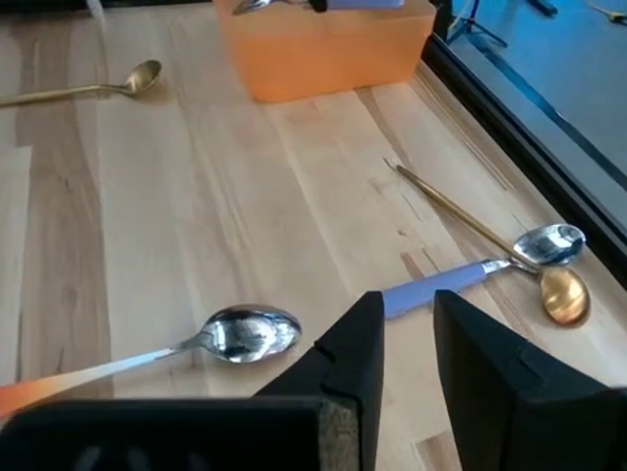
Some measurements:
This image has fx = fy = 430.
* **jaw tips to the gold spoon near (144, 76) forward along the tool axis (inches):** 12
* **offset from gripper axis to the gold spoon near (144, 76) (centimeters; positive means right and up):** [-21, 6]
